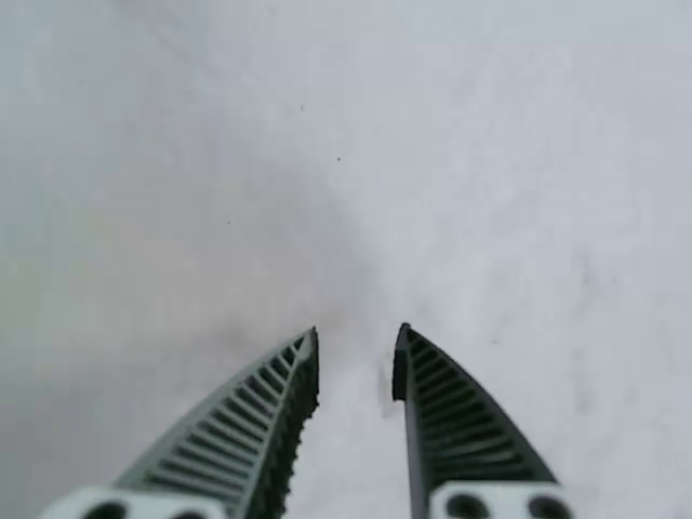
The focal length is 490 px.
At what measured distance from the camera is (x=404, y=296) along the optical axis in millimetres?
146

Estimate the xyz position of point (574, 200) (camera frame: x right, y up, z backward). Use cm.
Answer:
(6.9, 1.8, -14.9)

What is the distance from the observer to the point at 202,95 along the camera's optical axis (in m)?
0.148

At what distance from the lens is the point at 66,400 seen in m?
0.143

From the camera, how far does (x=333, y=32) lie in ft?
0.491

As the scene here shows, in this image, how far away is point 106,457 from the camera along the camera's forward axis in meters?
0.142

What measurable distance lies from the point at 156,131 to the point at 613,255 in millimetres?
143

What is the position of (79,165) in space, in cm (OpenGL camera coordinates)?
(-7.9, 2.8, -14.6)

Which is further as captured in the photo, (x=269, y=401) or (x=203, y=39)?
(x=203, y=39)

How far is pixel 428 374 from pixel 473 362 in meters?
0.047

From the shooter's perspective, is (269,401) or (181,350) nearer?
(269,401)

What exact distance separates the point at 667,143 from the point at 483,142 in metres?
0.057

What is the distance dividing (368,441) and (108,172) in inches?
4.36

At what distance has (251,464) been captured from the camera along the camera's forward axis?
8.8 cm

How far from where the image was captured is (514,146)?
14.9 cm

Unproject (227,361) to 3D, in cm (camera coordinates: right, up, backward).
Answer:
(-3.5, -3.0, -14.4)

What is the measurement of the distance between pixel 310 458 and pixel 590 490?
83 millimetres

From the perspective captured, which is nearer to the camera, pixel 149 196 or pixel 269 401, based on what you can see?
pixel 269 401

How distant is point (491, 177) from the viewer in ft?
0.486

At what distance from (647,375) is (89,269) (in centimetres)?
16.9

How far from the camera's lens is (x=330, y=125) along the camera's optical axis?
0.486 feet
